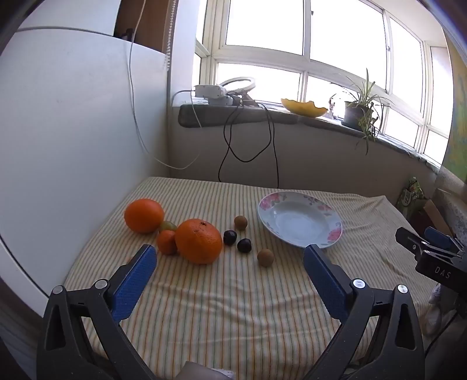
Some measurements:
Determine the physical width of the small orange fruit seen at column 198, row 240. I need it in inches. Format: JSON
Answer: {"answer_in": 3}
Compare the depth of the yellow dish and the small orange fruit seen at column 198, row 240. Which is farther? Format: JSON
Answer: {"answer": "yellow dish"}
